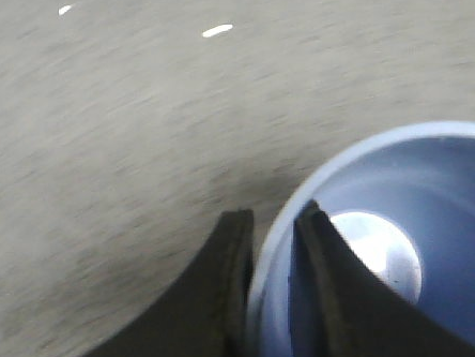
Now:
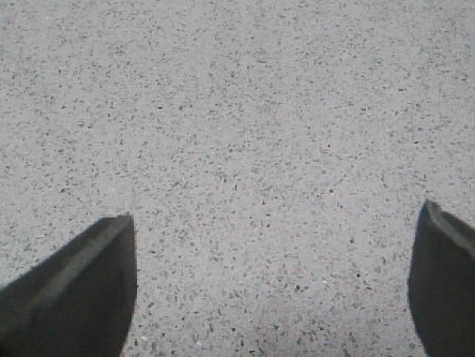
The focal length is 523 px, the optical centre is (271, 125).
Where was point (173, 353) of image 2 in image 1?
out of view
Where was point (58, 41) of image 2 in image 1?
out of view
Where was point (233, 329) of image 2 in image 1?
out of view
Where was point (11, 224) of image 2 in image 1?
out of view
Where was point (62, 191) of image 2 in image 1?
out of view
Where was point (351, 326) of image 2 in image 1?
out of view
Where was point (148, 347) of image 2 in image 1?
out of view
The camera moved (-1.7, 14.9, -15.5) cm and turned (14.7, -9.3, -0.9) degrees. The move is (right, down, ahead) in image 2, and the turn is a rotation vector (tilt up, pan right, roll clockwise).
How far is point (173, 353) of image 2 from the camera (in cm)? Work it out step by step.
Same point in image 1: out of view, so can't triangulate
Depth ~ 26.4 cm
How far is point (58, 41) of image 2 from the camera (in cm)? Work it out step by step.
Same point in image 1: out of view, so can't triangulate
Depth ~ 39.5 cm
